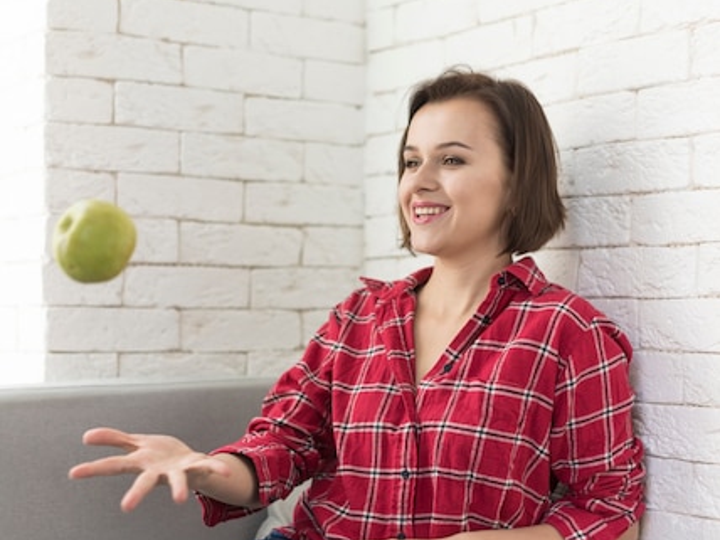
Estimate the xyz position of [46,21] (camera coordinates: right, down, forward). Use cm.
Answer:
(-58, -46, 234)

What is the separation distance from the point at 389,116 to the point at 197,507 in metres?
0.91

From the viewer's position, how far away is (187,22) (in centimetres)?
249

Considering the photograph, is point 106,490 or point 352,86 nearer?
point 106,490

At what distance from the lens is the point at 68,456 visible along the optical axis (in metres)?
2.04

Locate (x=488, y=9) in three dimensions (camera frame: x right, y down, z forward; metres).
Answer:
(0.24, -0.48, 2.31)

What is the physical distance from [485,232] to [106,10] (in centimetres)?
88

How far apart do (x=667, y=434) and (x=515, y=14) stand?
0.80 m

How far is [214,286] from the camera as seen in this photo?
252 cm

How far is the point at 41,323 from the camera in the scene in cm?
237

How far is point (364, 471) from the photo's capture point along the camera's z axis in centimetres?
195

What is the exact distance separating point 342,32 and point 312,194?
1.15 feet

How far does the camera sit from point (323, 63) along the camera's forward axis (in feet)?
8.70

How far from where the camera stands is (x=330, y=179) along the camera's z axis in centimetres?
266

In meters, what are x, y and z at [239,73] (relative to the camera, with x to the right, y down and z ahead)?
(-0.24, -0.40, 2.55)

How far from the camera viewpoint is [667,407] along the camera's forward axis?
1932 millimetres

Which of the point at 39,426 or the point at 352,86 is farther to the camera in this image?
the point at 352,86

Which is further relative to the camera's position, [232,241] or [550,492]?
[232,241]

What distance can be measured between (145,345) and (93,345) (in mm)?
104

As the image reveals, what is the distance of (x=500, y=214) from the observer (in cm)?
203

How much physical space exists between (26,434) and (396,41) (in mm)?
1118
